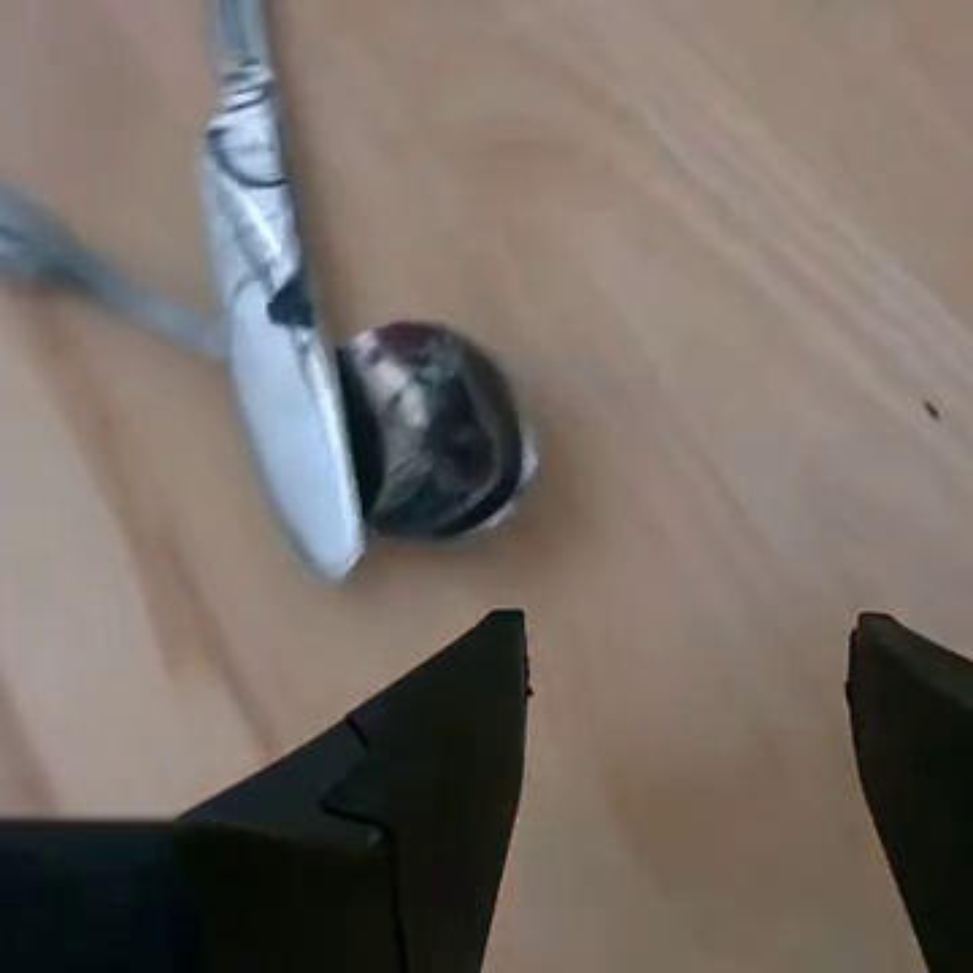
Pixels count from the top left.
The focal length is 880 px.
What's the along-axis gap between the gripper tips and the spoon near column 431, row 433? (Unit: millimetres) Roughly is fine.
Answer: approximately 42 millimetres
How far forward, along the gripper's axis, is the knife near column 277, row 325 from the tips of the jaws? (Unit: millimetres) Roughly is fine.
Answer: approximately 69 millimetres
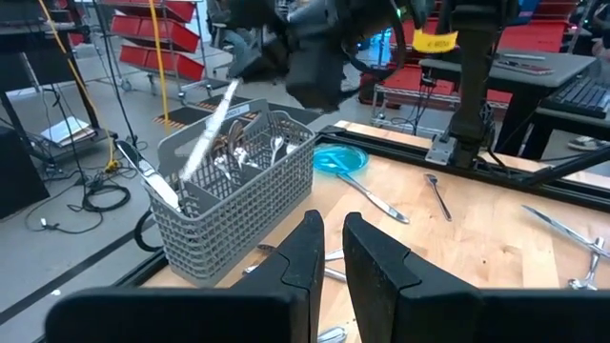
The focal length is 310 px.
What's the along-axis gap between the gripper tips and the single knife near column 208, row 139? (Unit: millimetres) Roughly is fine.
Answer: approximately 346 millimetres
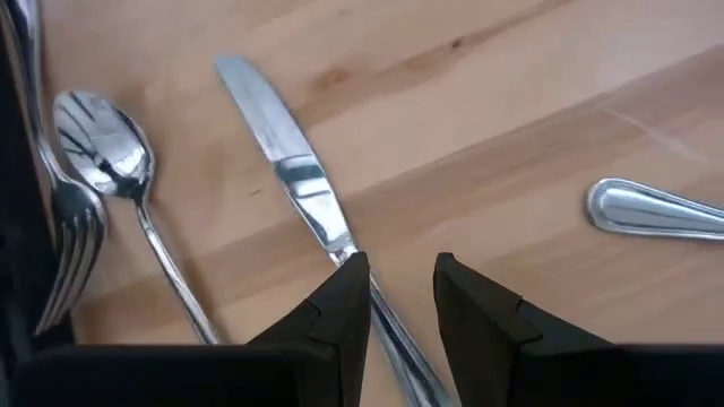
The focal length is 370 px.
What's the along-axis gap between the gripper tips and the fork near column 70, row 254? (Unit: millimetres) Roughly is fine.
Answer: approximately 51 millimetres
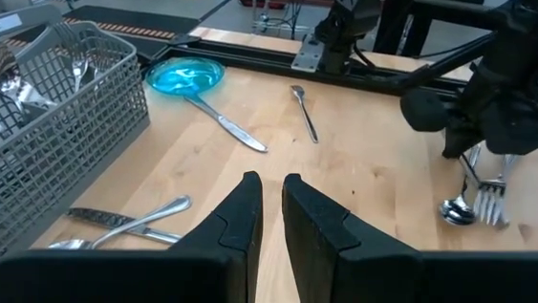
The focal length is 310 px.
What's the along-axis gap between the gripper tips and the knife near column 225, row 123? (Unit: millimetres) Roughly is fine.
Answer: approximately 399 millimetres
